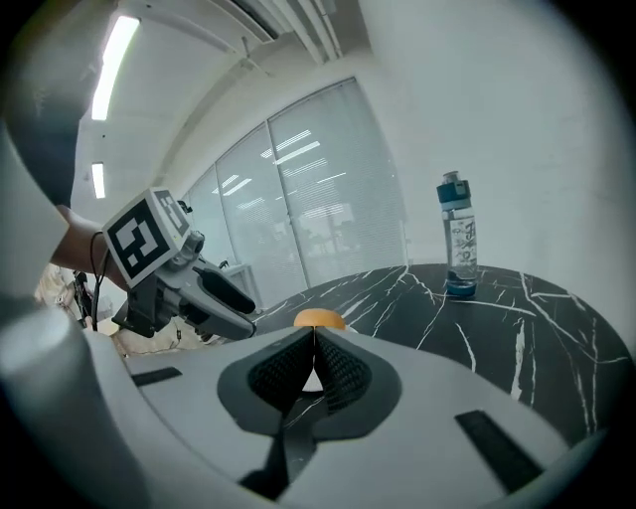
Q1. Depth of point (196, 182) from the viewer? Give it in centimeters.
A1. About 216.3 cm.

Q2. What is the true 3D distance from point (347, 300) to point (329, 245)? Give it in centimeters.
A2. About 109.7 cm.

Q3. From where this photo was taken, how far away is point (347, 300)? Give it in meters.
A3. About 0.399 m.

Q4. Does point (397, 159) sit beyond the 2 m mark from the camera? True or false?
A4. False.

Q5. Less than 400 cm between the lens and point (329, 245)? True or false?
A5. True.

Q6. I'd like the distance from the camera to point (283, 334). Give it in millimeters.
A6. About 91 mm.

